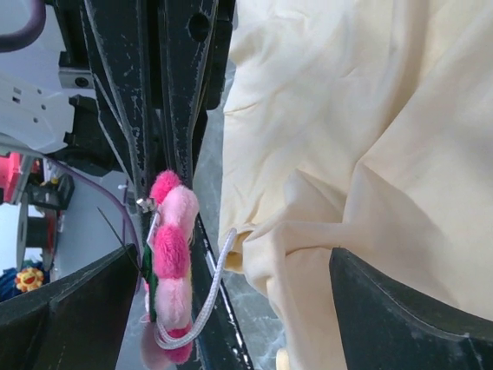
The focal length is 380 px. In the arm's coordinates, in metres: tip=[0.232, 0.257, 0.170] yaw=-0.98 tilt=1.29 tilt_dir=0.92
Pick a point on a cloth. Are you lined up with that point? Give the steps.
Cloth: pixel (415, 151)
Spot straight below the gripper: (418, 276)
Offset right in the image ≈ 0.013 m
Offset up in the image ≈ 0.082 m
Image right, in the arm's axes = (cos(yaw), sin(yaw)) = (cos(-0.98), sin(-0.98)) = (0.557, -0.830)
Image up, in the arm's axes = (-sin(yaw), cos(yaw)) = (0.830, 0.557)
Move = offset right × image right + offset up × image up = 0.013 × (0.557, -0.830) + 0.082 × (0.830, 0.557) = (0.075, 0.035) m
Target = tip + move = (0.232, 0.257) + (0.075, 0.035) = (0.307, 0.292) m
Length of the move = √(0.075² + 0.035²) = 0.083 m
Lined up (within 0.02 m)? 0.083 ≥ 0.02, so no
